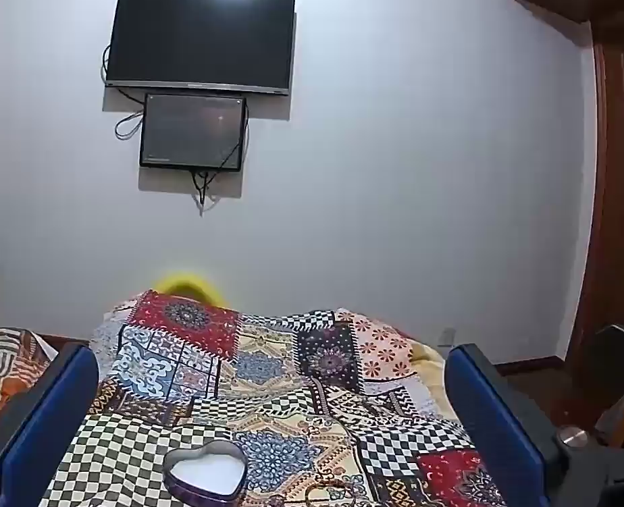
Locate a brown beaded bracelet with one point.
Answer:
(329,498)

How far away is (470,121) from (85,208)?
173.2cm

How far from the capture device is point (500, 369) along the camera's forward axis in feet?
6.874

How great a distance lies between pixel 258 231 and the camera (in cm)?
166.6

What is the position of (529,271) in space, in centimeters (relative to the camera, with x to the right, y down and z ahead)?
(115.9, 10.9, 199.1)

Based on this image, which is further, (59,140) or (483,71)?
(483,71)

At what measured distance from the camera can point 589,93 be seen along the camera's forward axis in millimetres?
1859

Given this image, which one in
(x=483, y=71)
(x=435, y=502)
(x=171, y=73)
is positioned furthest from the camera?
(x=483, y=71)

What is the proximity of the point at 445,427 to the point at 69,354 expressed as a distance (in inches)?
24.89

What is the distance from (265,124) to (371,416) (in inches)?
49.21

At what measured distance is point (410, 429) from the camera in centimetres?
59.8

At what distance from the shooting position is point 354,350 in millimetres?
960

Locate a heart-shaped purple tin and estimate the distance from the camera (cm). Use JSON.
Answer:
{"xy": [206, 474], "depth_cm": 42.4}

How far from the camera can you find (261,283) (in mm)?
1711

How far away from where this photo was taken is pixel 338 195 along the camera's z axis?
1701mm

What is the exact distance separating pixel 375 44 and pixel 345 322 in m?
1.223

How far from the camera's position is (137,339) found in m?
0.758

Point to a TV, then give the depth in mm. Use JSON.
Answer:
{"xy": [200, 41], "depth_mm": 1404}

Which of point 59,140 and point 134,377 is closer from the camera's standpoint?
point 134,377

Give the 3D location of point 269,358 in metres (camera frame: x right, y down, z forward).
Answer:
(-0.094, 0.237, 0.918)
